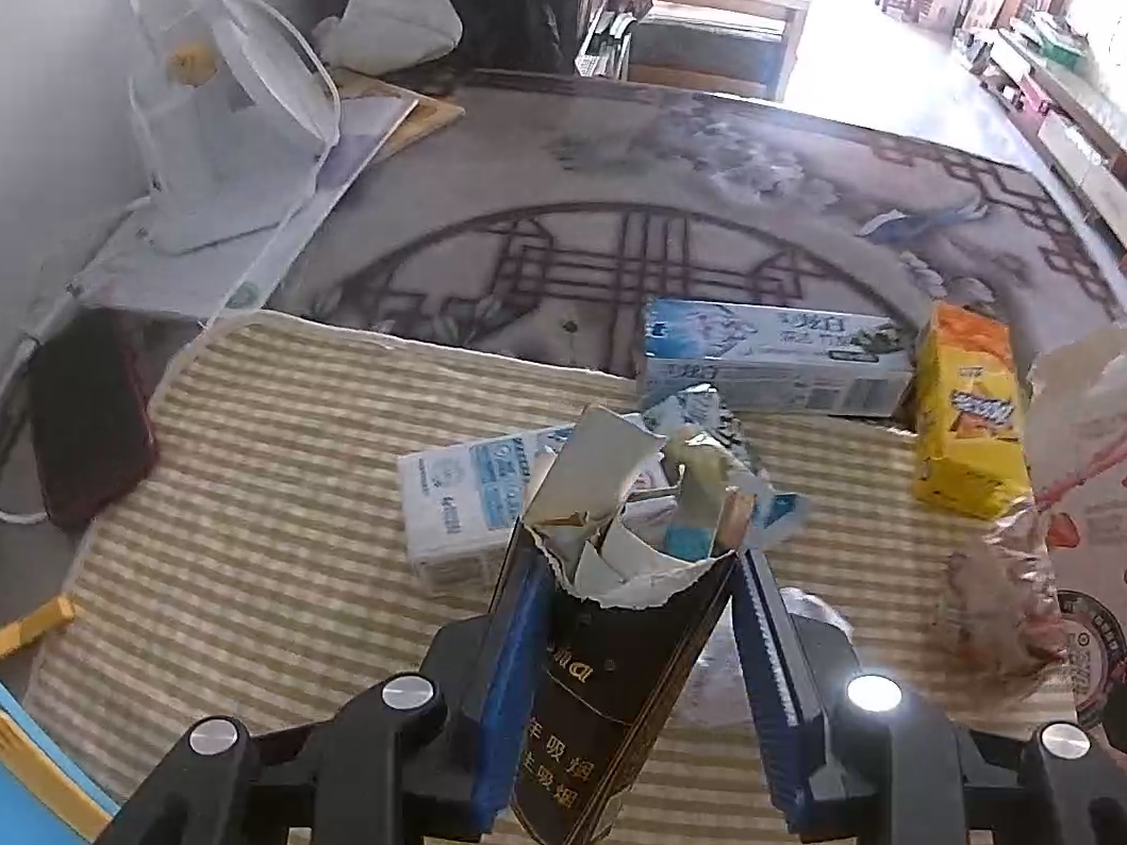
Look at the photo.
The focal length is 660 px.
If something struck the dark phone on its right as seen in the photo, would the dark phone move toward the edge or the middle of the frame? the edge
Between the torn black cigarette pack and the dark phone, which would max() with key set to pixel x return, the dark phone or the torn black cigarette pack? the torn black cigarette pack
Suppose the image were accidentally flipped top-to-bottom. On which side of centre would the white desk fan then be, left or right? left
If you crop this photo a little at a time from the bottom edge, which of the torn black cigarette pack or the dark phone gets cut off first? the torn black cigarette pack
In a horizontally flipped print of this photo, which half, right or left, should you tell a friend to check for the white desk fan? right
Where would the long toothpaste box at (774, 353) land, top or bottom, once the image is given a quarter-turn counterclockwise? top
